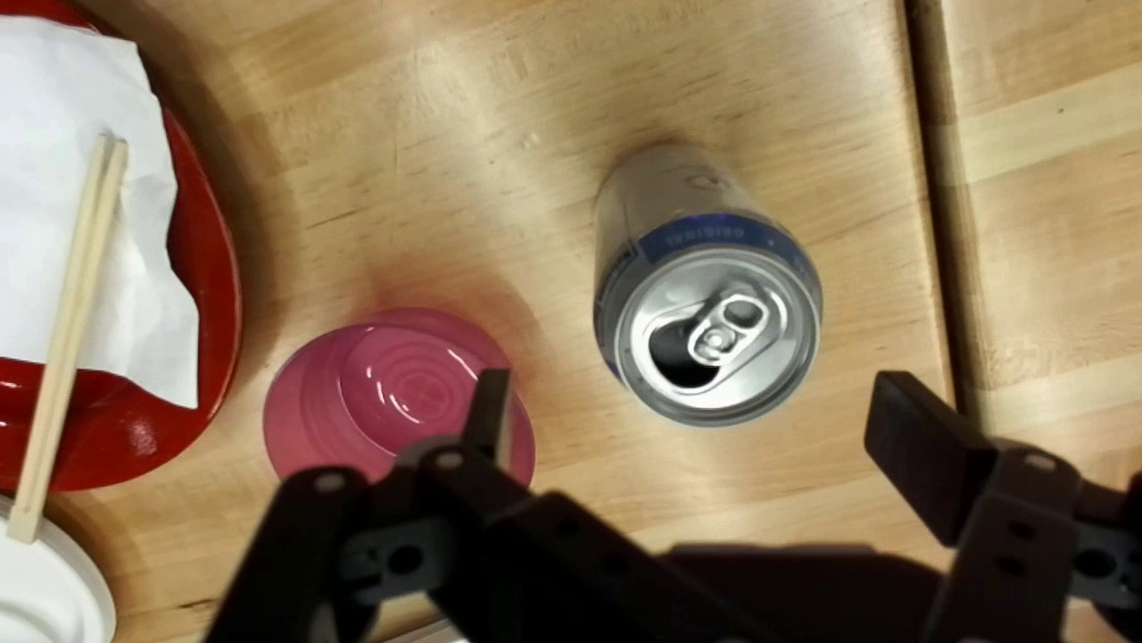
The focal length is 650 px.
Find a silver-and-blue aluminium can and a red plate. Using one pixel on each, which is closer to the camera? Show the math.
Silver-and-blue aluminium can: at (707, 284), depth ~ 17.4 cm
Red plate: at (128, 431), depth ~ 32.0 cm
Compare the depths: 17.4 < 32.0
Closer to the camera: silver-and-blue aluminium can
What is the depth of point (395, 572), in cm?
11.2
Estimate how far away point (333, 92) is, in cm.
26.7
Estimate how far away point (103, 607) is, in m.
0.37
